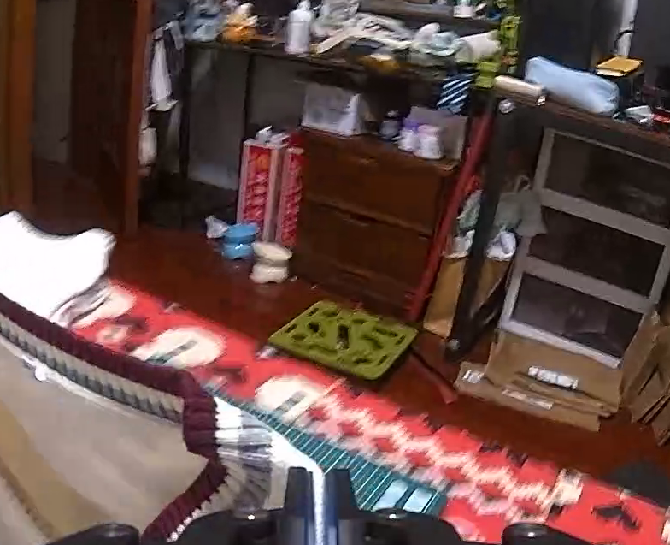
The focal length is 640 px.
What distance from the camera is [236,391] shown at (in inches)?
21.24

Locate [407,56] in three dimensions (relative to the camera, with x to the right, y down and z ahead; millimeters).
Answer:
(200, -601, 1670)

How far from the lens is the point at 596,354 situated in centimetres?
174.1

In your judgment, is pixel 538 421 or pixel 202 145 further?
pixel 202 145

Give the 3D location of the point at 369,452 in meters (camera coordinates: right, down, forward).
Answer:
(0.028, 0.142, 0.485)

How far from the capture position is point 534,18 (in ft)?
4.71

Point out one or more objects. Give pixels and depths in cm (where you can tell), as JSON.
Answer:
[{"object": "green mat", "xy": [342, 341], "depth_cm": 158.4}, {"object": "hem", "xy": [63, 341]}]

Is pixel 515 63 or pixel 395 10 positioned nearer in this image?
pixel 515 63

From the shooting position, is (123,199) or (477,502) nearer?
(477,502)

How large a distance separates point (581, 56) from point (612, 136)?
0.22 m

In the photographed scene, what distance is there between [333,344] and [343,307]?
0.732ft

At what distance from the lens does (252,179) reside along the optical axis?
2.16m

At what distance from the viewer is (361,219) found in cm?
185.5

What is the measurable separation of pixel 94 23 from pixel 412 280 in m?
1.90

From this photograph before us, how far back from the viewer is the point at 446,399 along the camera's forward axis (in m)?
1.49

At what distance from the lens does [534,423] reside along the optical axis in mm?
1442

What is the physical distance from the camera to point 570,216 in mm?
1731

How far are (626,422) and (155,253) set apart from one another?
1.60m
